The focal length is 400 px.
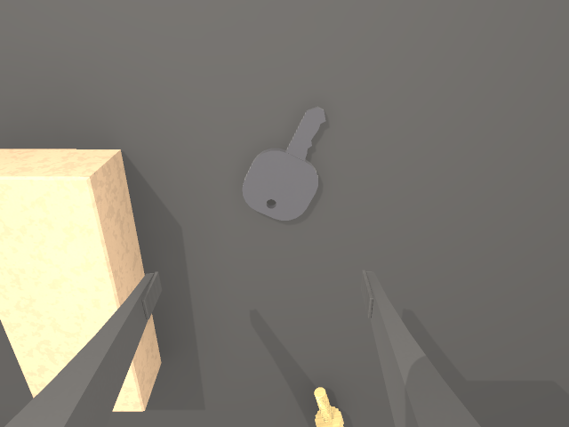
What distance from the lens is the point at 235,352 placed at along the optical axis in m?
0.197

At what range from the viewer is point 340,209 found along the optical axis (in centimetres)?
16.1

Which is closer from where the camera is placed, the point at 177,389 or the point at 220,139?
the point at 220,139

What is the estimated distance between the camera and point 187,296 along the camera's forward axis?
0.594 feet

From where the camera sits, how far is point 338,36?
0.131m

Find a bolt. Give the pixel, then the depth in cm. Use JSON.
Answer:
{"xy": [326, 413], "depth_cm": 20.3}

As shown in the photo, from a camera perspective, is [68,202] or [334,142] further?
[334,142]

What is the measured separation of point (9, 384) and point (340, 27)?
233 millimetres

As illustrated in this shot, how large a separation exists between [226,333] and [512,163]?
14.3 centimetres

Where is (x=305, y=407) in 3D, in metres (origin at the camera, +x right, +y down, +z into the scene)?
(0.011, 0.105, 0.216)

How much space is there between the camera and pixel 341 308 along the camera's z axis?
0.604ft

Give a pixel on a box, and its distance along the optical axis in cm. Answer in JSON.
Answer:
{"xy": [68, 261], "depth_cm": 13.8}

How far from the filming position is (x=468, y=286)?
7.02 inches

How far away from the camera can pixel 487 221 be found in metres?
0.163

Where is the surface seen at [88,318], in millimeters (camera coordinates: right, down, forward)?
(-74, 40, 150)

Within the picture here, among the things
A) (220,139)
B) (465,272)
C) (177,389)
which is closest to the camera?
(220,139)

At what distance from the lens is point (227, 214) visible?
162mm

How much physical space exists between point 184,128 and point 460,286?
13.5 centimetres

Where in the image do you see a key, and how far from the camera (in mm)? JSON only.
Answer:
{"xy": [285, 173], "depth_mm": 150}

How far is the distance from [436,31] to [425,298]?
0.365 feet
